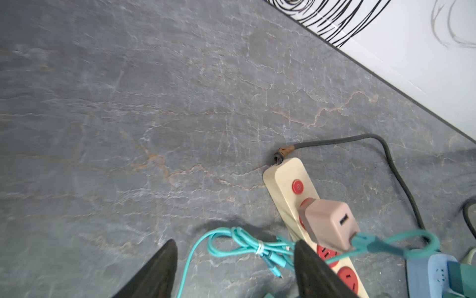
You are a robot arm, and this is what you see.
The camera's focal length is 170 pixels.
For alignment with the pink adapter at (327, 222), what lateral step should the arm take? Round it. 0.08 meters to the right
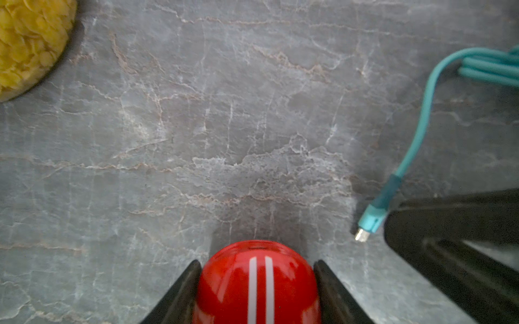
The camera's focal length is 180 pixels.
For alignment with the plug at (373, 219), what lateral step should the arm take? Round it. 0.06 meters to the right
